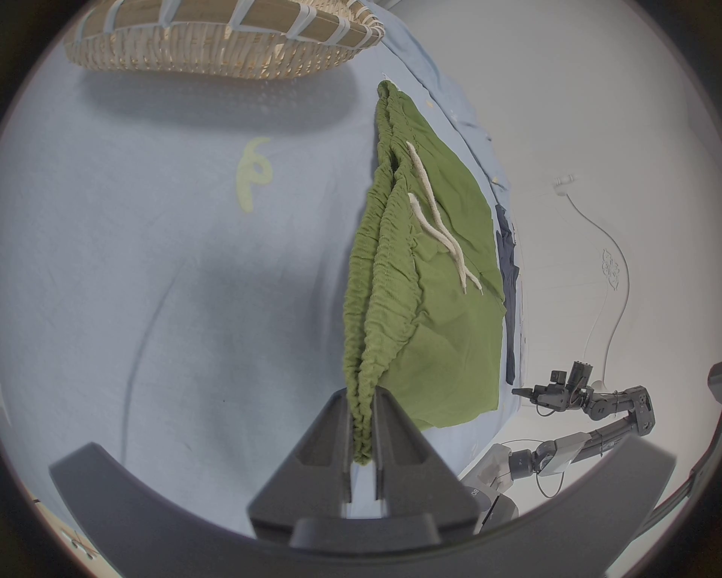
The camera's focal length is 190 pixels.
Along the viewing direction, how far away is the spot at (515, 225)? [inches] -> Estimated at 41.2in.
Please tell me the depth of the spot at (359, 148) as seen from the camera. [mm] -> Its depth is about 154mm.
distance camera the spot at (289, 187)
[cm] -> 10.7cm from the camera.
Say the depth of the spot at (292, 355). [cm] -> Roughly 9.8cm from the viewpoint.
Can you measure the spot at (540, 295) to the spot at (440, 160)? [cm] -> It's about 108.3cm.
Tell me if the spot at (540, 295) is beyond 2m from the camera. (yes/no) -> No.
